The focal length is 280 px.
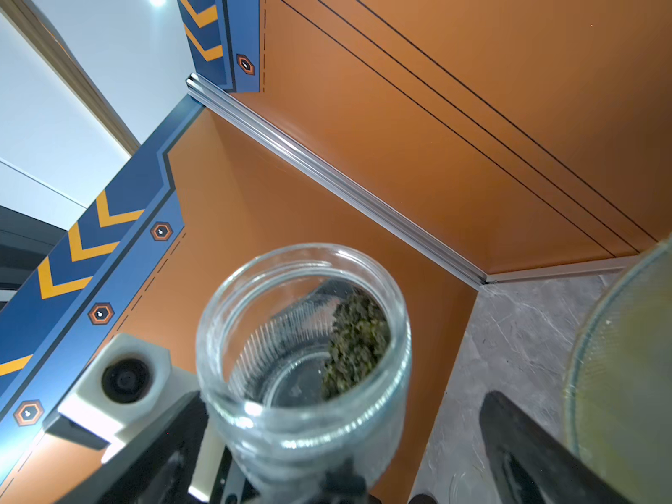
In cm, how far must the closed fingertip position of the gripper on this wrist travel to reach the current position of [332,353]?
2.9

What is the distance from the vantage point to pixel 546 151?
42.2cm

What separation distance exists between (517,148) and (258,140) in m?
0.599

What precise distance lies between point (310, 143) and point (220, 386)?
2.307ft

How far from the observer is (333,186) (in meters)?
0.776

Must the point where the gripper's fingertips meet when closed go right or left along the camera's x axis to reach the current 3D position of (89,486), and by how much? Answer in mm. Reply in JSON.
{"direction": "left", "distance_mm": 55}

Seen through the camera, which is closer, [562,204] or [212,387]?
[212,387]

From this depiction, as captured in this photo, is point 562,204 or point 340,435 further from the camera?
point 562,204

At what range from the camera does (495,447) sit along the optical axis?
92 mm

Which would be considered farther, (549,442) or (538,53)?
(538,53)

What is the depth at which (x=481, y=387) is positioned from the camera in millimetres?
626

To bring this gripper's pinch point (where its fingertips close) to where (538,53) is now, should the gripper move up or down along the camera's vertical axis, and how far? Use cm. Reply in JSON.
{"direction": "up", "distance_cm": 26.9}

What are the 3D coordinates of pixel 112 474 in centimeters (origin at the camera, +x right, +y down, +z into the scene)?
(-5.0, 4.6, 6.5)

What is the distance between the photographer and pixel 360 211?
2.610 feet

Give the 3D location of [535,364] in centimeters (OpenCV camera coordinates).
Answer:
(38.8, 20.3, 54.2)

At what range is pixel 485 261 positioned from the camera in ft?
2.533

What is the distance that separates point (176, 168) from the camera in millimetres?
692

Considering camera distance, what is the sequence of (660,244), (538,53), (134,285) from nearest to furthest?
(660,244) < (538,53) < (134,285)

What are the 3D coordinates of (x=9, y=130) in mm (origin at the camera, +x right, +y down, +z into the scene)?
(-1654, -576, 1460)

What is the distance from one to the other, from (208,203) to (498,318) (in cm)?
75.6

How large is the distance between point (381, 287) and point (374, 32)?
0.429 m

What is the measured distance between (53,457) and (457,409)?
32.76 inches

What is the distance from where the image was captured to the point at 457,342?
2.649ft

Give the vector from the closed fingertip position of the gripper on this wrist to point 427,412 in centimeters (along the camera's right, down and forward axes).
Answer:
(24.1, 34.6, 65.1)

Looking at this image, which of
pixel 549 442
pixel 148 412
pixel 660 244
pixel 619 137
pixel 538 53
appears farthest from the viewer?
pixel 619 137

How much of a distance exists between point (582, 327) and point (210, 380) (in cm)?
26.5

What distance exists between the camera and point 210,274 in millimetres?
676
